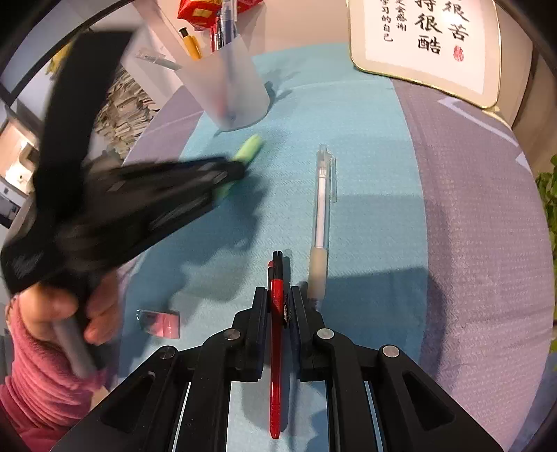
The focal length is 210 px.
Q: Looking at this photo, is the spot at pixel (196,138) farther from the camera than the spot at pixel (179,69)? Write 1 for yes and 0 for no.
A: 1
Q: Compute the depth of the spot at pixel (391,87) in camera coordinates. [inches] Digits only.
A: 6.7
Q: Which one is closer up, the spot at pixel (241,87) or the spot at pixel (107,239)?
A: spot at pixel (107,239)
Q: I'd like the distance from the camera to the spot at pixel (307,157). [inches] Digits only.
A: 6.6
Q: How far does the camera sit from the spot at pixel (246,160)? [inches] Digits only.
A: 7.1
